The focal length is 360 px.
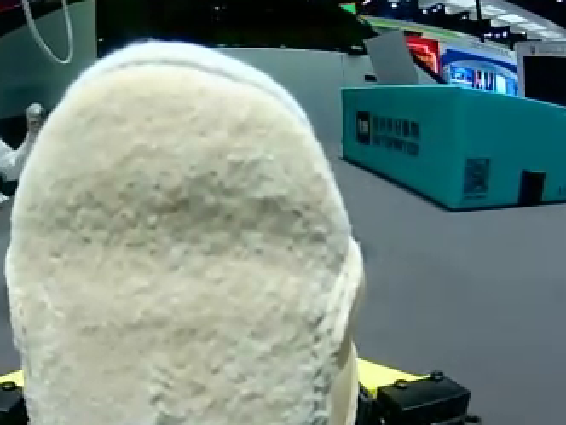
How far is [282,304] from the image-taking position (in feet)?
0.161

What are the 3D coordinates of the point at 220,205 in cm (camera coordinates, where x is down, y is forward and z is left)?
(-0.1, 4.8, 0.8)

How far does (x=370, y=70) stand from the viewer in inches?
101.50

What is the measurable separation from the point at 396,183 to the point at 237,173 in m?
0.502

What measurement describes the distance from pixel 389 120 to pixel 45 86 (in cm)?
255.6

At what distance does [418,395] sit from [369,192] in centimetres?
41.2

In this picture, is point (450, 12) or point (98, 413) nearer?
point (98, 413)

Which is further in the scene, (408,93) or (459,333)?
(408,93)

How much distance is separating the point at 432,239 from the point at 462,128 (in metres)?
0.144

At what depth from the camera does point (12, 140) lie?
2.018 meters

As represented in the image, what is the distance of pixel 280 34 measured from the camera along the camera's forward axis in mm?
2431

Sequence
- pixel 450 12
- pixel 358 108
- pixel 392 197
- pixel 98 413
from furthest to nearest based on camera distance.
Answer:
pixel 450 12 > pixel 358 108 > pixel 392 197 > pixel 98 413

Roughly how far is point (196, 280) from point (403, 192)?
46.1cm

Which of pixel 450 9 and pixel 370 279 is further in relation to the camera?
pixel 450 9

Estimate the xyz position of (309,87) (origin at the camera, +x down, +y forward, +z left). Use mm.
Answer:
(-899, 2528, -217)

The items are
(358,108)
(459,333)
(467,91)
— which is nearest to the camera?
(459,333)

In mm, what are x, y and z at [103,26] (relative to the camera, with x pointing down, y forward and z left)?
(-1389, 2144, 1228)

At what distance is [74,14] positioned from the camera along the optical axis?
204.5 cm

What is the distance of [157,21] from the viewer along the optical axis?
2.227 metres

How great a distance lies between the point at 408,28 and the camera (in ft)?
15.996

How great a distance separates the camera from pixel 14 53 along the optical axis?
1.985 meters

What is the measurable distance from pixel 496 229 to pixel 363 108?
33.5 centimetres

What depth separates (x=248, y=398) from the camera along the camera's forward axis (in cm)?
4.5
